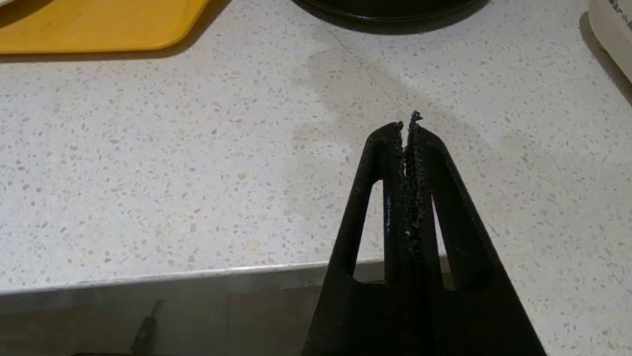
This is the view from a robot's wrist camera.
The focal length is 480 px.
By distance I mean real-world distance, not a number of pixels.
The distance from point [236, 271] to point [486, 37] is 25 cm.
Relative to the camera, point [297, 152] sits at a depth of 32 cm.
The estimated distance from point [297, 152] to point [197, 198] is 7 cm.
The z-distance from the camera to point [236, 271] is 28 cm.
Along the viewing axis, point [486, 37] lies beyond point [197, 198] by 6 cm.
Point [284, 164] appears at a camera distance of 32 cm.
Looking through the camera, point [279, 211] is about 30 cm away.
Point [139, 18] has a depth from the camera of 38 cm.
